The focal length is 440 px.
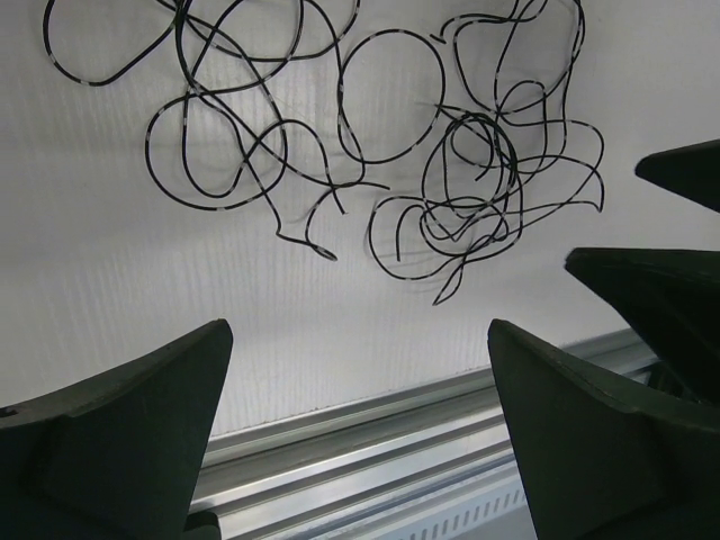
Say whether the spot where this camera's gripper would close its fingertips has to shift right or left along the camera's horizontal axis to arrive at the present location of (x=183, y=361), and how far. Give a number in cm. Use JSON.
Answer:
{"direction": "left", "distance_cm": 4.3}

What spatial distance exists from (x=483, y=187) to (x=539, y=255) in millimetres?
75

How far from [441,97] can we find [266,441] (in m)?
0.21

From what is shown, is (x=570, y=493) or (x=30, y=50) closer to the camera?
(x=570, y=493)

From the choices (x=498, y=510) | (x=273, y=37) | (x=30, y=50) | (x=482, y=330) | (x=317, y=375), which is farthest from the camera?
(x=498, y=510)

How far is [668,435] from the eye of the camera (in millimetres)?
62

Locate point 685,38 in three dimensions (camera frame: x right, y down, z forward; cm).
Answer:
(21.2, -15.6, 28.7)

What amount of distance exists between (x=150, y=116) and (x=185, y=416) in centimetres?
12.4

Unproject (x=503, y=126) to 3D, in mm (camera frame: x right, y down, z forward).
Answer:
(80, -85, 249)

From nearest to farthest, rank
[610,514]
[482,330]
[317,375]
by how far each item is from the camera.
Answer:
[610,514] < [317,375] < [482,330]

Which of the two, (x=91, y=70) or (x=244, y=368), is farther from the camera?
(x=244, y=368)

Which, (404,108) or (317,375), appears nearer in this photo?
(404,108)

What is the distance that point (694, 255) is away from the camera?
161mm

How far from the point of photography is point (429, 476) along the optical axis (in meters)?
0.33

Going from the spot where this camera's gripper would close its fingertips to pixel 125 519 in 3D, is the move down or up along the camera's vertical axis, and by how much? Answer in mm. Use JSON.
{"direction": "down", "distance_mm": 30}

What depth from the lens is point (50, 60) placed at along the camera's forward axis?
15.5cm

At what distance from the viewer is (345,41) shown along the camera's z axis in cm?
19.6

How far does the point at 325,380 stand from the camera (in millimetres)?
259

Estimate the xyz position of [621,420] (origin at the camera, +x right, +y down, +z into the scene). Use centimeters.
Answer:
(4.3, 2.4, 7.3)

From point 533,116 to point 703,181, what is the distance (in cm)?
9.2

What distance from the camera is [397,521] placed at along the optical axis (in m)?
0.34

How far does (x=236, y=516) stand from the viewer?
0.27 m

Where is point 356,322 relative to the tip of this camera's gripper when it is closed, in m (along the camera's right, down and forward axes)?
(-0.002, 0.009, 0.104)

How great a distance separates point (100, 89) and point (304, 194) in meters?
0.09

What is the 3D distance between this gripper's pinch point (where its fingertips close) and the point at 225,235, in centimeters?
9.0

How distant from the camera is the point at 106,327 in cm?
19.6

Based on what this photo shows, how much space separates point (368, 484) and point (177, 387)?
0.779ft
